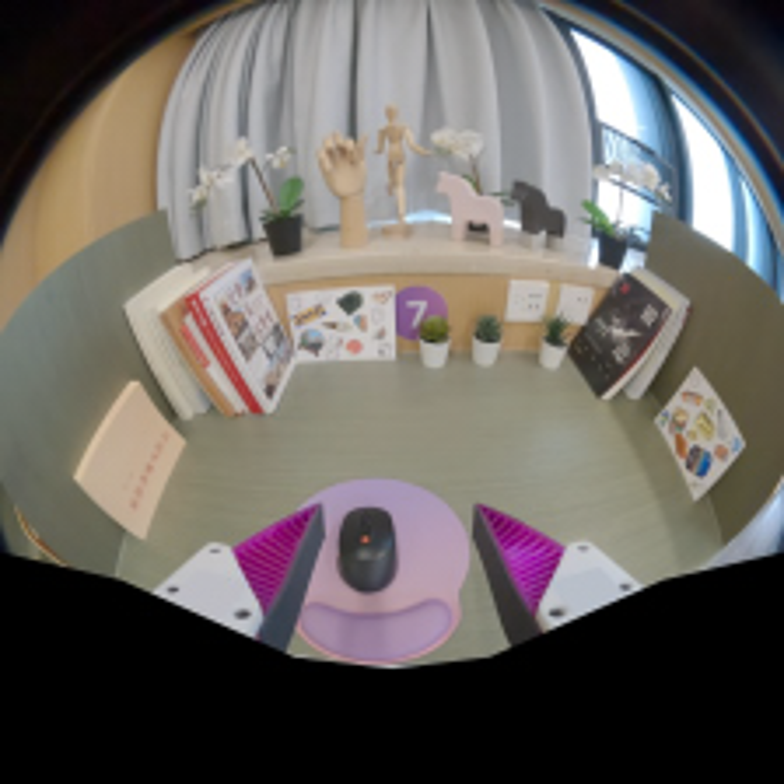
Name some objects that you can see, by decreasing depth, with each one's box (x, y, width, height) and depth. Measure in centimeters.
1. book: [287, 287, 109, 77]; 59.1 cm
2. small potted plant: [472, 315, 32, 53]; 56.8 cm
3. small potted plant: [420, 315, 32, 53]; 56.6 cm
4. small potted plant: [539, 315, 31, 56]; 54.8 cm
5. pink horse figurine: [438, 172, 66, 73]; 52.6 cm
6. white potted orchid: [189, 136, 115, 120]; 51.4 cm
7. black horse figurine: [511, 182, 56, 56]; 51.2 cm
8. book: [567, 273, 105, 126]; 50.0 cm
9. white potted orchid: [430, 126, 84, 105]; 48.0 cm
10. wooden mannequin figure: [374, 105, 56, 133]; 48.0 cm
11. book: [122, 266, 88, 154]; 46.7 cm
12. book: [196, 259, 98, 154]; 44.5 cm
13. wooden hand model: [318, 133, 50, 115]; 44.4 cm
14. book: [158, 298, 84, 118]; 38.6 cm
15. black computer mouse: [336, 508, 60, 84]; 30.7 cm

